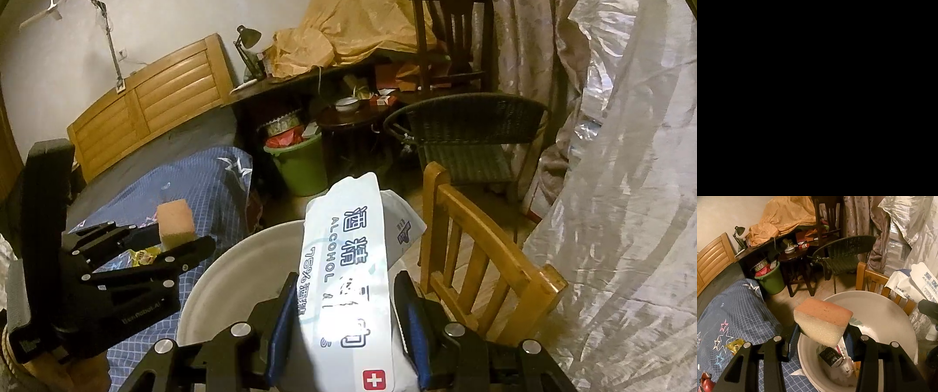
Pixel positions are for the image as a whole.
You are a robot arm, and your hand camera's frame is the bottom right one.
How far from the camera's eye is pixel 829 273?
124.4cm

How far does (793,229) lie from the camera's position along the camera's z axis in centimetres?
96.6

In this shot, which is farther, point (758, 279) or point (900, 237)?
point (758, 279)

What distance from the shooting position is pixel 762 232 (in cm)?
102.8

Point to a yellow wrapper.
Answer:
(735, 345)

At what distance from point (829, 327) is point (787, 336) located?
37 millimetres

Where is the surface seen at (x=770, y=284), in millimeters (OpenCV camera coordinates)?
(-532, -112, 1113)

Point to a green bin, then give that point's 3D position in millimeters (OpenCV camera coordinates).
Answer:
[771, 281], at (-512, -144, 1097)

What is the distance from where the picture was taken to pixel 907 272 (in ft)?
0.478

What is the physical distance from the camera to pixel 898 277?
0.489 feet

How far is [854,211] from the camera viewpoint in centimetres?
71.5

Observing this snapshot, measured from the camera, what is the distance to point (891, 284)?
0.149 meters

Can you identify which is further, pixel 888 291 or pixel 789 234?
pixel 789 234

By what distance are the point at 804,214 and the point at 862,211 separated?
2.045 ft

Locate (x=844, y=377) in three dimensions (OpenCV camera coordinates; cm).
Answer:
(8.1, 26.1, 24.7)

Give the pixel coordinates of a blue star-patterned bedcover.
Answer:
[725,317]

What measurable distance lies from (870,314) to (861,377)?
280 mm

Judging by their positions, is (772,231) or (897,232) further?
(772,231)

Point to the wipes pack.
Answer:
[923,286]

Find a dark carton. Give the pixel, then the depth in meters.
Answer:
(831, 356), 0.287 meters

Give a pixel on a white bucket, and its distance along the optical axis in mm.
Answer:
(886,310), 231 mm

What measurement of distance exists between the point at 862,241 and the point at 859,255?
48.5 centimetres

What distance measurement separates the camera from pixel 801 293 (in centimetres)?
116.3
